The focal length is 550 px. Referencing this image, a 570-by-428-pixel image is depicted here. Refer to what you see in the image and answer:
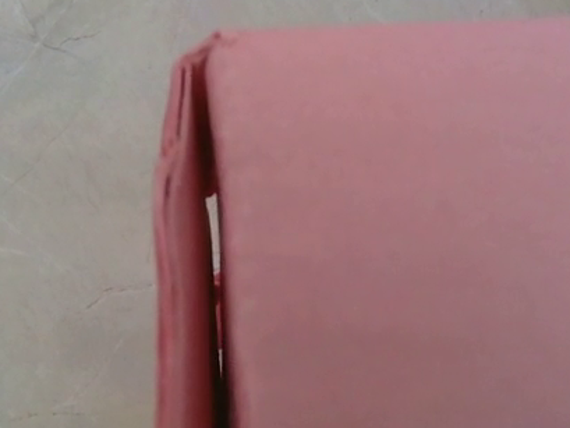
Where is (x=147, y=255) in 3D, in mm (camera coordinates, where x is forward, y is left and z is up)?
(128, 33, -10)

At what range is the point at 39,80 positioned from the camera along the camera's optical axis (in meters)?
0.131

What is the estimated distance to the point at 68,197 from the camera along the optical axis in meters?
0.126

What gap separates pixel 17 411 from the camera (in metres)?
0.113

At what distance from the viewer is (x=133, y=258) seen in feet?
0.418

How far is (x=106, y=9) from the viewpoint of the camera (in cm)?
13.9

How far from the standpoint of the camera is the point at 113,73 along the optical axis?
136 millimetres

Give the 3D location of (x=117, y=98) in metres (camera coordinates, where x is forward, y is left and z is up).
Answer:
(0.135, 0.042, 0.029)

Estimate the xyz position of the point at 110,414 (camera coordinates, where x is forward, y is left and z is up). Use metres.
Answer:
(0.118, 0.040, -0.046)

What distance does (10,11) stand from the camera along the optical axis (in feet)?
0.434

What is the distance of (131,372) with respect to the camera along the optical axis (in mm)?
121

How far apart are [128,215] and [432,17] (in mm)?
104

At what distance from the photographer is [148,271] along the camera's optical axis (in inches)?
5.03

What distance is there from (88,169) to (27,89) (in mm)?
25
